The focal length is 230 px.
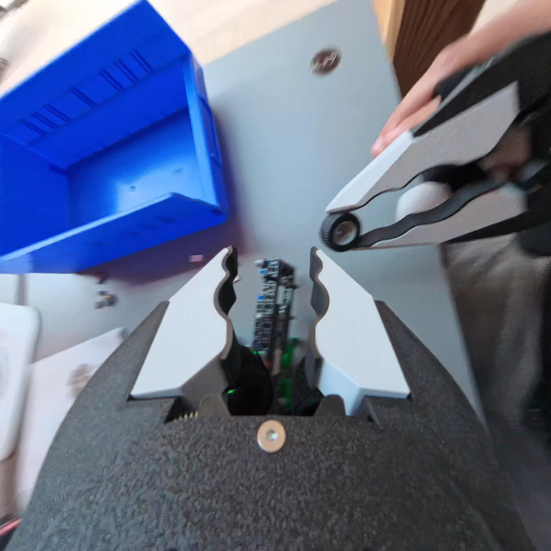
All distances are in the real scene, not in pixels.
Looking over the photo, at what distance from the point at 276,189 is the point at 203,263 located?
0.126 m

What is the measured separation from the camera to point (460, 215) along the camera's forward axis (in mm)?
144

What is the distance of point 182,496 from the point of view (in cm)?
4.2

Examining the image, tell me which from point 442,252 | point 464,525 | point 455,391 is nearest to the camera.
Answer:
point 464,525

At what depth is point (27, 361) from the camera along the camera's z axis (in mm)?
344

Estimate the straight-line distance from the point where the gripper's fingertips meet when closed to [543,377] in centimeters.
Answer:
39.2

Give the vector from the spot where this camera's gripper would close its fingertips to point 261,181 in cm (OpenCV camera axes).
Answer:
(-1.7, -10.0, 12.7)

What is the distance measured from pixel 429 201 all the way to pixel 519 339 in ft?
0.963

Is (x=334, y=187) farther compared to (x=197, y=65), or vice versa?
(x=197, y=65)

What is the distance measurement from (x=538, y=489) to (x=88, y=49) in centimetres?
73.7

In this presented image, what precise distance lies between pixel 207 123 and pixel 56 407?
41.9 centimetres

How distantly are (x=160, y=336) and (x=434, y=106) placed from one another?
18.3 cm

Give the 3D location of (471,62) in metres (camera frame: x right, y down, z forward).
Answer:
(0.108, -0.117, 0.127)

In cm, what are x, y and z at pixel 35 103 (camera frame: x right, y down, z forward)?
(-29.7, -21.3, 28.6)

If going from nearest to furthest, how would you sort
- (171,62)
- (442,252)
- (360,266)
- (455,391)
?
(455,391) → (360,266) → (171,62) → (442,252)

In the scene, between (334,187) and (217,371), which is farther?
(334,187)

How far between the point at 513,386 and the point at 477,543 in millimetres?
402

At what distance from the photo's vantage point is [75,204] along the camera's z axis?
36.3 cm

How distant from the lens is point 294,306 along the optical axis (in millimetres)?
253

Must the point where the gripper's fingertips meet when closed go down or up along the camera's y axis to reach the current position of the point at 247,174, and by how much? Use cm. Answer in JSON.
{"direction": "up", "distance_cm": 11.0}

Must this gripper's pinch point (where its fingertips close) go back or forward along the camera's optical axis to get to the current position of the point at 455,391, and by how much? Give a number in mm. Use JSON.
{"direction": "back", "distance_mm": 90}

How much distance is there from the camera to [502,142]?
0.127m

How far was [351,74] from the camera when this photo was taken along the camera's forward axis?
0.262 m

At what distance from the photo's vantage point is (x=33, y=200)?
0.329m

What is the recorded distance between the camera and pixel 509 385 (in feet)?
1.008

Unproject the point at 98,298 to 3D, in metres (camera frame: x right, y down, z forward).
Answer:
(-0.249, 0.032, 0.325)
